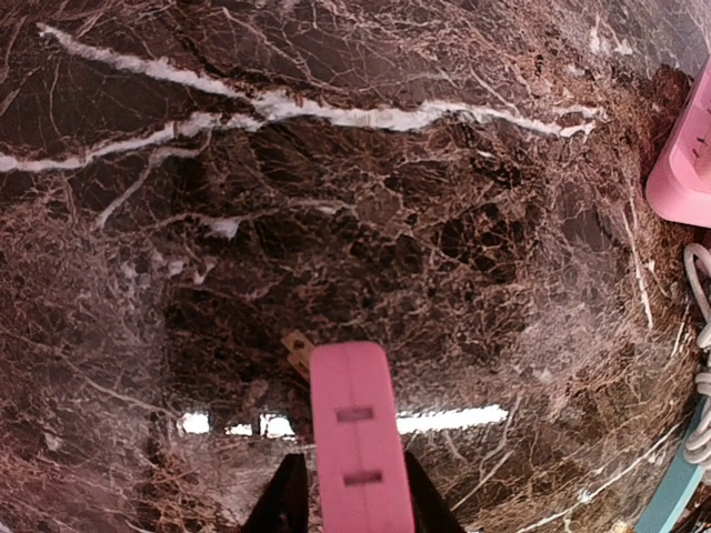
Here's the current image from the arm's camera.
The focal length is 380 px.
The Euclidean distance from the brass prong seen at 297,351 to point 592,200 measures 6 inches.
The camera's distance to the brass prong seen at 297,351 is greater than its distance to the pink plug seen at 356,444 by 2 inches.
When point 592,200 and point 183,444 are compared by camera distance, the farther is point 592,200.
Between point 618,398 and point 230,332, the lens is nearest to point 230,332.
